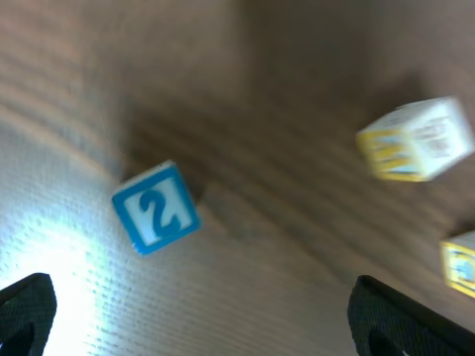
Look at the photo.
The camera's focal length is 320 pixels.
The lateral correction needed for the block at pixel [153, 206] is to the left.
In the gripper's forward direction, the gap from the tips to the block at pixel [153, 206] measures 1.8 in.
